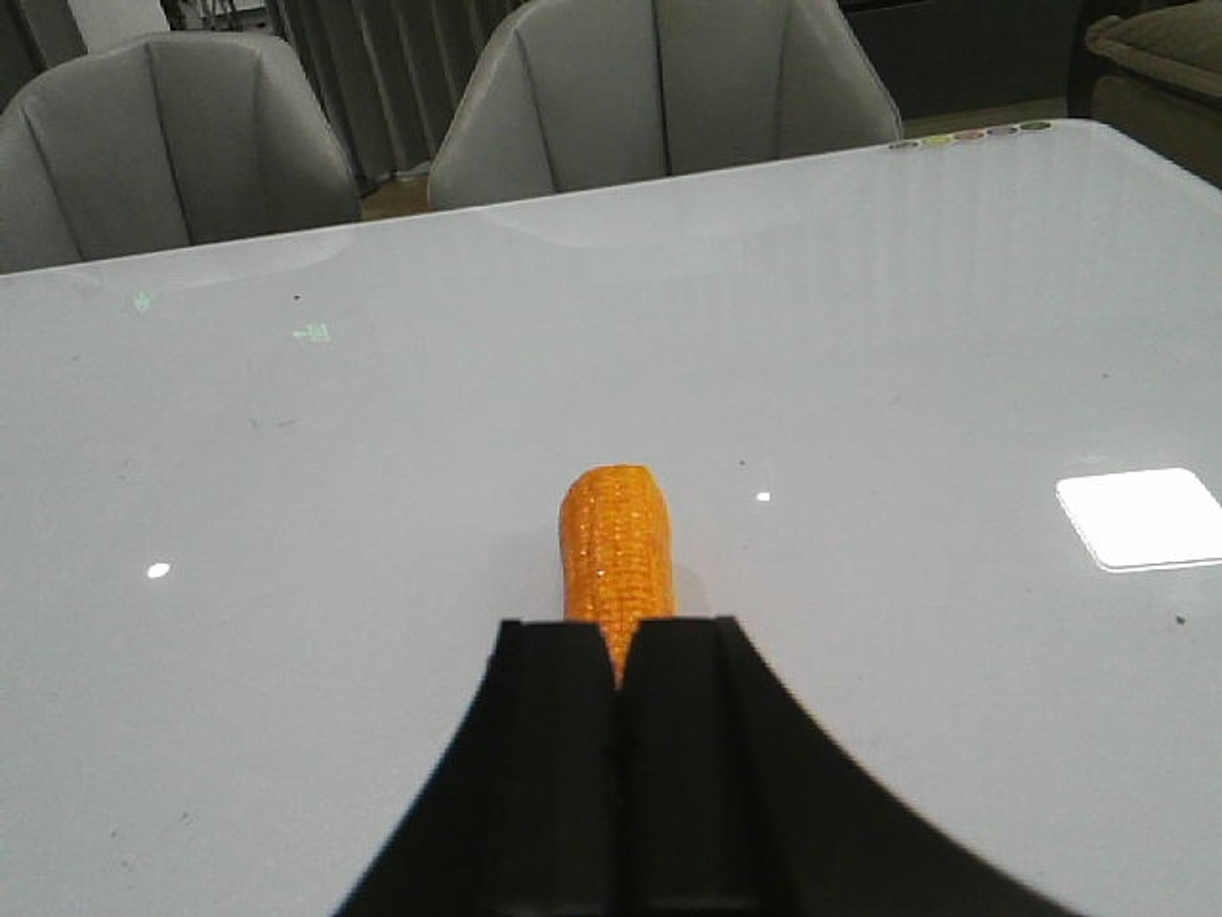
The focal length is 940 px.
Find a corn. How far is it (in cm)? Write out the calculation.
Location: (617, 547)
Edge pixels: (563, 576), (672, 570)
Apparent size = sqrt((672 - 563)**2 + (576 - 570)**2) = 109 px
Real size ~ 3.9 cm
Distance from the camera = focal length * real size / apparent size = 940 * 3.9 / 109 = 33.6 cm
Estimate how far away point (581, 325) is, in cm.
61.6
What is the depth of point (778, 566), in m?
0.381
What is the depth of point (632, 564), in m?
0.327
